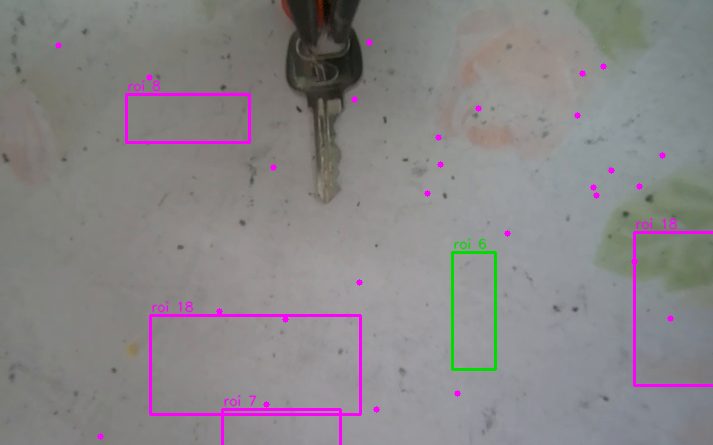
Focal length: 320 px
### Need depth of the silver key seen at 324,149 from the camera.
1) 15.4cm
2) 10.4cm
2

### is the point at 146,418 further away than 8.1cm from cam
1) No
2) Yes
2

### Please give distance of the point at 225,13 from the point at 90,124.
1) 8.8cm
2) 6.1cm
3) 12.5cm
2

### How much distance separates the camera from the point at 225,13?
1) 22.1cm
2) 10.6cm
2

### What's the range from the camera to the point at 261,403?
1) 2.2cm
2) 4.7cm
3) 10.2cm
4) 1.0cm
3

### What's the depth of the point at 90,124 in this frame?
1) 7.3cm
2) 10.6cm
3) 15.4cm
2

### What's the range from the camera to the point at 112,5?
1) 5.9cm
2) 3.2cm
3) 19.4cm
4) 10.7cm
4

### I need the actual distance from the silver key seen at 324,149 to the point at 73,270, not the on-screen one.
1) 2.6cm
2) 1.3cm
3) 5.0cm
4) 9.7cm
4

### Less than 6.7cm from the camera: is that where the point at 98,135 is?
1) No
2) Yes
1

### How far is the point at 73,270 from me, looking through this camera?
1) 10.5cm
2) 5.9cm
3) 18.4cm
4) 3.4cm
1

